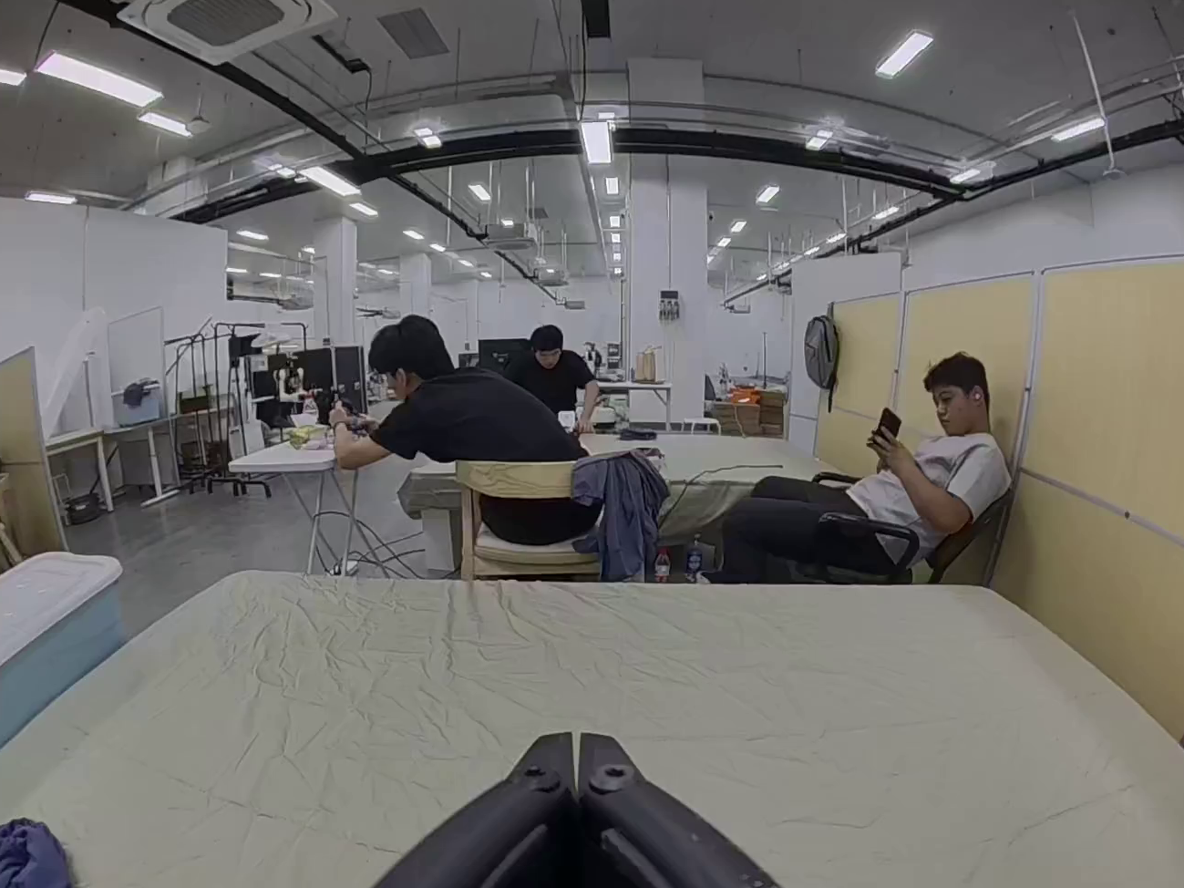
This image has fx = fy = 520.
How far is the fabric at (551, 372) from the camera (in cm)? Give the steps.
Physical span ≈ 45.2 cm
Edge pixels: (523, 351), (579, 393)
Span in pixels = sqrt((579 - 523)^2 + (393 - 351)^2) = 70 px
Depth = focal length * physical span / span in pixels = 520 * 45.2 / 70 = 335.8 cm
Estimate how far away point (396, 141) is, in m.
5.210
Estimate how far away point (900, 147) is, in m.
5.014
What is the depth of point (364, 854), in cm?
46.3
